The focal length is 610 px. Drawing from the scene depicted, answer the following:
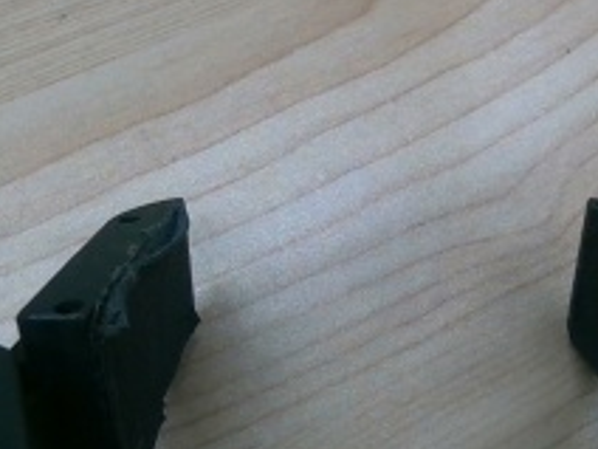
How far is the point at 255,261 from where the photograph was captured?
0.11m

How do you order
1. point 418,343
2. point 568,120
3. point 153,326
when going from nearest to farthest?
1. point 153,326
2. point 418,343
3. point 568,120

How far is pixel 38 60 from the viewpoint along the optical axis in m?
0.14

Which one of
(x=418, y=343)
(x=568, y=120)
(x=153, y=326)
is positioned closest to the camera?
(x=153, y=326)

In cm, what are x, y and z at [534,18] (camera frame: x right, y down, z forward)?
(5.3, -4.6, 13.6)

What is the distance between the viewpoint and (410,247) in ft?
0.36

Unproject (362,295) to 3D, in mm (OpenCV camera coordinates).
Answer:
(11, 12, 106)

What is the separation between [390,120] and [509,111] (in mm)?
25

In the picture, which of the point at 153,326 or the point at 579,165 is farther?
the point at 579,165

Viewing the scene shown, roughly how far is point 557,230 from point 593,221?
0.96 inches

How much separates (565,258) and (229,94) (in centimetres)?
7.4

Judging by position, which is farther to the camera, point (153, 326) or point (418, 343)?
point (418, 343)

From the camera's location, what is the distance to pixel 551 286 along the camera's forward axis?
0.344 feet

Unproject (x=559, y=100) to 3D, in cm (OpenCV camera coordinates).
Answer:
(5.4, -2.6, 12.5)

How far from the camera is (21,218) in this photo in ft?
0.38

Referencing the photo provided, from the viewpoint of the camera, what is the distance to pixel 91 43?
0.452ft

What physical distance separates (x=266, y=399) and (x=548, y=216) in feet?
0.20

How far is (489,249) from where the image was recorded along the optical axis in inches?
4.29

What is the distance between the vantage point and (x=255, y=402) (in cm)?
9.8

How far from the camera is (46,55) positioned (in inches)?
5.37

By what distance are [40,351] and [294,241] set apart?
0.177 feet
